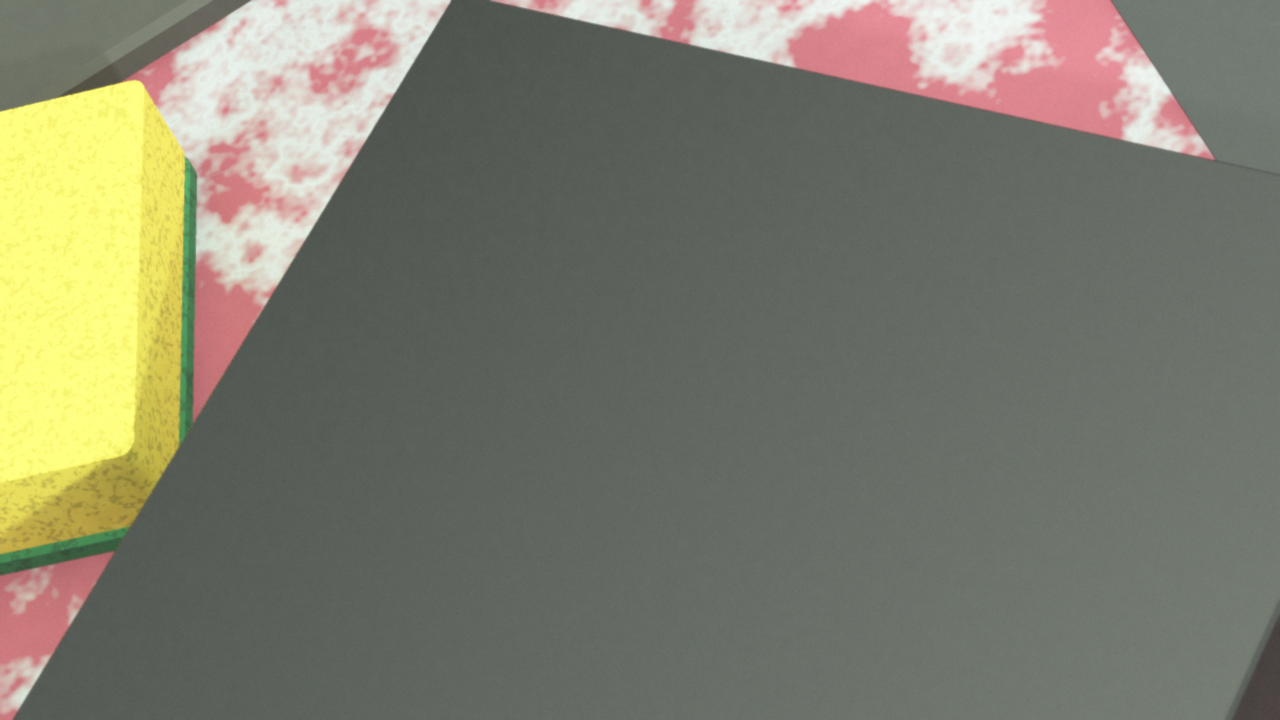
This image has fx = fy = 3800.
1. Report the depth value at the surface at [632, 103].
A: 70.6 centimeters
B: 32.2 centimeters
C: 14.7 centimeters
A: 70.6 centimeters
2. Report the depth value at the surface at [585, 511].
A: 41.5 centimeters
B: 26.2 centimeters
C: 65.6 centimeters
C: 65.6 centimeters
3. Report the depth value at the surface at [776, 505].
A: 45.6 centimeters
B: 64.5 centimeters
B: 64.5 centimeters
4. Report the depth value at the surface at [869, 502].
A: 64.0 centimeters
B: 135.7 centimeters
A: 64.0 centimeters
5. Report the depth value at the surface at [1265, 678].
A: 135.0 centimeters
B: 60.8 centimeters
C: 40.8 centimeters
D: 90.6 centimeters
B: 60.8 centimeters
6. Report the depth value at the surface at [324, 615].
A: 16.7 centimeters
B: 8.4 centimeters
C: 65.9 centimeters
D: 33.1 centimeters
C: 65.9 centimeters
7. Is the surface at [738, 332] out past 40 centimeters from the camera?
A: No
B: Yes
B: Yes
